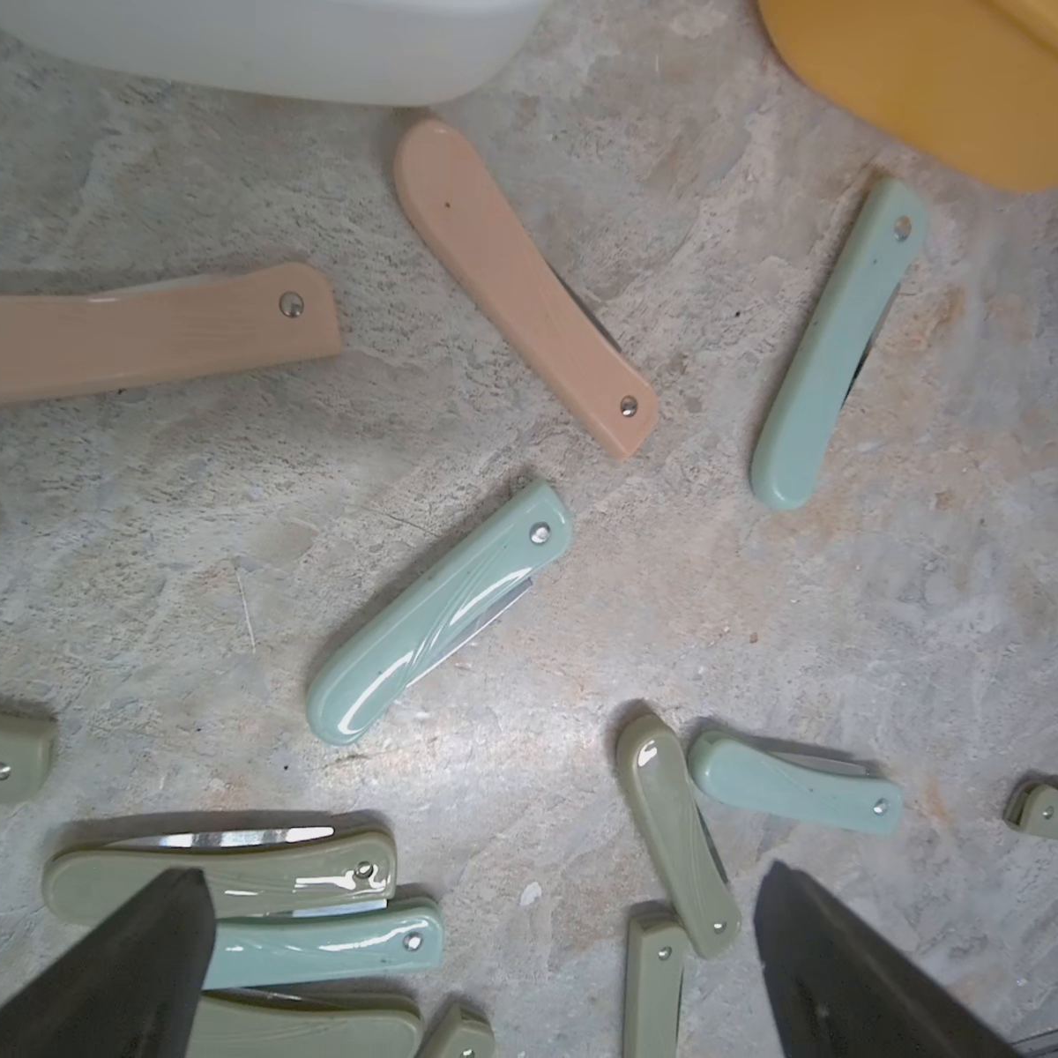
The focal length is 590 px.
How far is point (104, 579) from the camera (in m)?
0.159
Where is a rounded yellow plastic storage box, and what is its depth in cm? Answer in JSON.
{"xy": [1047, 93], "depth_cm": 14.0}
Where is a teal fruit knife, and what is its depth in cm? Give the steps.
Location: (477, 582)
Edges: (311, 727), (563, 505)
Size in the image = sqrt((563 - 311)^2 + (727 - 505)^2) = 336 px
True size ≈ 9.5 cm
Distance = focal length * true size / size in the image = 590 * 9.5 / 336 = 16.7 cm
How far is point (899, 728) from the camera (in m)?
0.238
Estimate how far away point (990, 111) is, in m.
0.152
